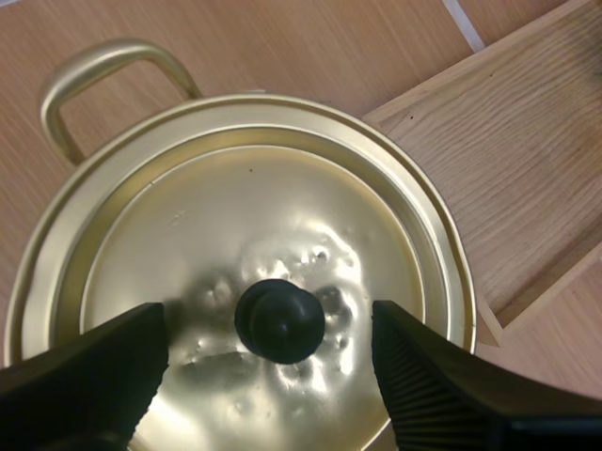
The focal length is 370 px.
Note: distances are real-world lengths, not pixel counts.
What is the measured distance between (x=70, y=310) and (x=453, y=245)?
0.491 feet

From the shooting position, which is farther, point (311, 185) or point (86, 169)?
point (311, 185)

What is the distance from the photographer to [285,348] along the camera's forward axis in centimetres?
11.0

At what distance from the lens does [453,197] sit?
0.782 ft

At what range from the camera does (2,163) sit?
0.184 metres

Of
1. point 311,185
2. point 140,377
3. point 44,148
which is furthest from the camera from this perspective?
point 44,148

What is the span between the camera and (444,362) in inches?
2.81

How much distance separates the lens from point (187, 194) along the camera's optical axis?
0.139 m

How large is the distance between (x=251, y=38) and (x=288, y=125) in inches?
4.39

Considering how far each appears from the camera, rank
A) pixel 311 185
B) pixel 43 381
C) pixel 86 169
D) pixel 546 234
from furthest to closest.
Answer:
1. pixel 546 234
2. pixel 311 185
3. pixel 86 169
4. pixel 43 381

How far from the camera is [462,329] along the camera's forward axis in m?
0.155

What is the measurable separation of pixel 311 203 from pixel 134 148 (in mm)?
69

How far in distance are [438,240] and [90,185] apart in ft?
0.448

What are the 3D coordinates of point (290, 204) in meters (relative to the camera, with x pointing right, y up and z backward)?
(-0.007, 0.008, -0.146)

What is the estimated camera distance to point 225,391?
0.130 m

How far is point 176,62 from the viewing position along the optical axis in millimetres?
130

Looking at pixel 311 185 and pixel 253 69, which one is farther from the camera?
pixel 253 69

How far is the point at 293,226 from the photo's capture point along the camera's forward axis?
0.144 metres

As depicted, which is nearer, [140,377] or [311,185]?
[140,377]

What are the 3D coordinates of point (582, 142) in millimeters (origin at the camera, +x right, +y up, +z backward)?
(206, 62, -272)

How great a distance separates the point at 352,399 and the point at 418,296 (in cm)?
5.0

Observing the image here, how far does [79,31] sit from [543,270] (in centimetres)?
32.4

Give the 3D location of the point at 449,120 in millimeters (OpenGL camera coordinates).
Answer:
(94, 70, -244)
